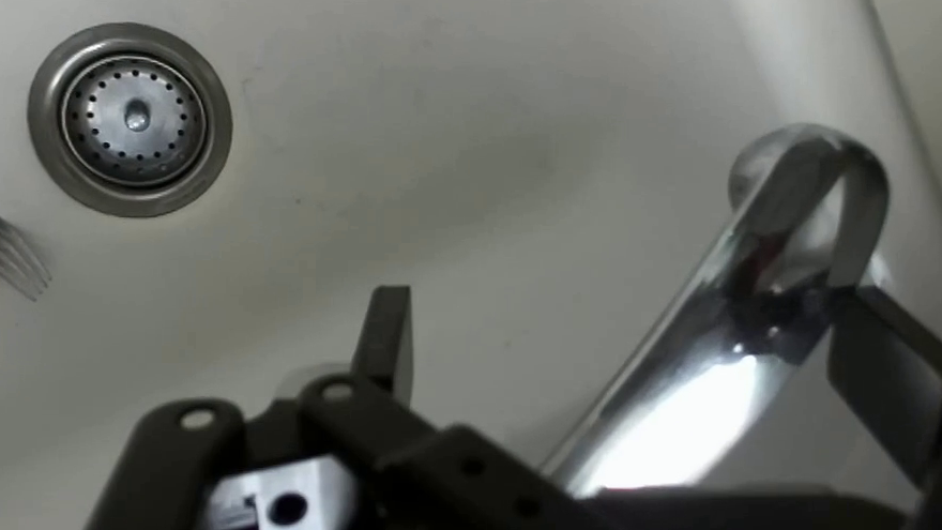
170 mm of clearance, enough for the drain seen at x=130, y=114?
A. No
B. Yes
B
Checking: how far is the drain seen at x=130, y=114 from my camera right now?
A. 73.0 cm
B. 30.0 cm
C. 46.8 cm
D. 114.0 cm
C
